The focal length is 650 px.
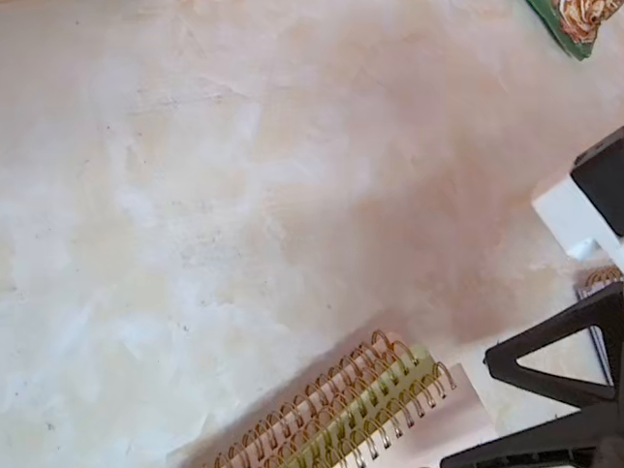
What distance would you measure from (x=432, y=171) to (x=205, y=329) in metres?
0.192

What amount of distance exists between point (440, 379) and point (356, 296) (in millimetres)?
61

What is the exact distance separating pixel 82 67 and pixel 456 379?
9.66 inches

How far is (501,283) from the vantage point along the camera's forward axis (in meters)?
0.448

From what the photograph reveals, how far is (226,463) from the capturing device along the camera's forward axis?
1.033ft

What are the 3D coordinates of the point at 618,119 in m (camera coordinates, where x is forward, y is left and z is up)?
(0.578, -0.259, 0.096)

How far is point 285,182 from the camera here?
0.378 meters

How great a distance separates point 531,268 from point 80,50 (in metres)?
0.323

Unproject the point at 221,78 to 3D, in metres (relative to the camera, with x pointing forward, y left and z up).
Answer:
(0.372, 0.054, 0.087)

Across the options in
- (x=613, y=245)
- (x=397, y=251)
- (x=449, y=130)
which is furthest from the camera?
(x=449, y=130)

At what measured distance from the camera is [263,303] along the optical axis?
0.352 metres

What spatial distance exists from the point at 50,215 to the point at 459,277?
0.252m

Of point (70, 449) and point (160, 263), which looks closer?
point (70, 449)

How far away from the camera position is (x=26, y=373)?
0.283 m

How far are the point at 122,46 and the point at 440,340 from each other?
244mm

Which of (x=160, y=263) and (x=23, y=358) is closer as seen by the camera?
(x=23, y=358)

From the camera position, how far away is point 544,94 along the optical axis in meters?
0.532

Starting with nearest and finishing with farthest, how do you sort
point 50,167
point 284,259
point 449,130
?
point 50,167 → point 284,259 → point 449,130

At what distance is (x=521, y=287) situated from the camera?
45.8 cm

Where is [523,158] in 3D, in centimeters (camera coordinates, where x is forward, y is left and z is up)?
(49.8, -15.4, 5.6)

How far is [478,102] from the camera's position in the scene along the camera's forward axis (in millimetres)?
488

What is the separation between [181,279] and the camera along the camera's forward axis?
0.331 metres

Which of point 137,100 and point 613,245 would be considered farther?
point 137,100
